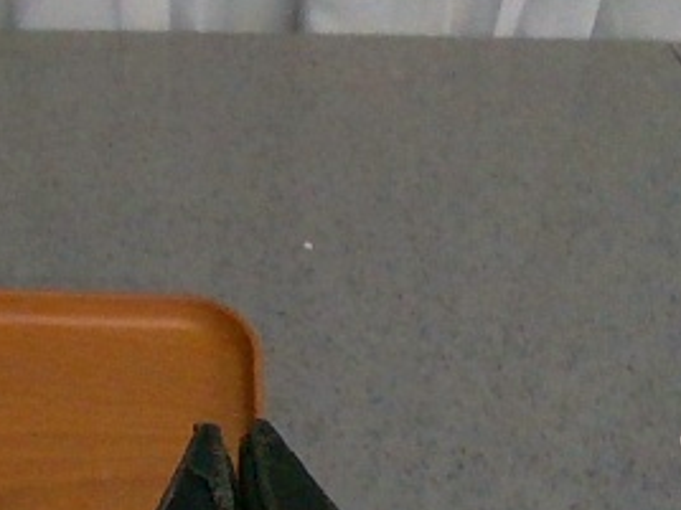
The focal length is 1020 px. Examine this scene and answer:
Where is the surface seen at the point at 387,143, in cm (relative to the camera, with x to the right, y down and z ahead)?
(2.4, -6.1, 56.2)

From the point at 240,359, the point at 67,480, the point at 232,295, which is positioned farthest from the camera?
the point at 232,295

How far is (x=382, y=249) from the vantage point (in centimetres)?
48.4

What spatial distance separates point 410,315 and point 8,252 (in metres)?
0.183

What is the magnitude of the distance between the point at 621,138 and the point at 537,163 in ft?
0.192

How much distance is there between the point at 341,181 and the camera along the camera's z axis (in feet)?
1.733

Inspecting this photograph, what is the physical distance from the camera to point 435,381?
420mm

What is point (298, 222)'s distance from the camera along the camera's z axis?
496mm

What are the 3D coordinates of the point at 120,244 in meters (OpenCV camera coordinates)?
(-0.103, -0.005, 0.466)

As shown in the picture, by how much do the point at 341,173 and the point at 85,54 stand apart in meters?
0.195

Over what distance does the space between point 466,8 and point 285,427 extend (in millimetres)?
346

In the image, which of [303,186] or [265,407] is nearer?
[265,407]

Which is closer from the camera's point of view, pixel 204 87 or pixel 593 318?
pixel 593 318

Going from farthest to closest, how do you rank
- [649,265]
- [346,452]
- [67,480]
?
[649,265], [346,452], [67,480]

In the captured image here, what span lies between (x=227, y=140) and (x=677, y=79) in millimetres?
283

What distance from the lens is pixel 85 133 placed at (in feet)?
1.772

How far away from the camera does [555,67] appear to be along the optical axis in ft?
2.131

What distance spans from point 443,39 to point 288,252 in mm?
251

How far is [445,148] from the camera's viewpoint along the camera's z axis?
56.3 centimetres

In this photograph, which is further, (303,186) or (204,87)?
(204,87)

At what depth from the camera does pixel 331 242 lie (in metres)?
0.485

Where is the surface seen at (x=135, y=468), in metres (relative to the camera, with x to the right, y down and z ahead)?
(-0.074, 0.078, 0.363)

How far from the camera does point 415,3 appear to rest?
632 mm
